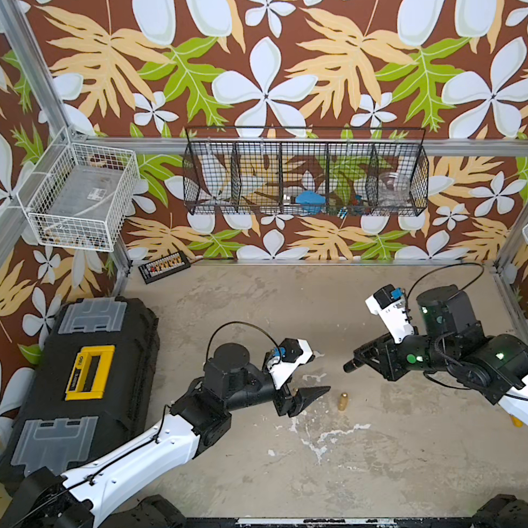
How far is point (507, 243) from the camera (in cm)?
120.0
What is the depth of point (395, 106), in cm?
88.9
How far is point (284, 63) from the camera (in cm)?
82.2
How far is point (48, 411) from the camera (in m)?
0.74
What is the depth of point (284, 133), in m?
0.94
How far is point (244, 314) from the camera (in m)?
1.11
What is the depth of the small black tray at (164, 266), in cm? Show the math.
Physical size ≈ 14.2 cm
Edges: (141, 274), (186, 258)
Apparent size = √((186 - 141)² + (274 - 258)²) = 48 px
Focal length ≈ 390 px
Distance = focal length · physical size / apparent size = 390 · 14.2 / 48 = 115.4 cm
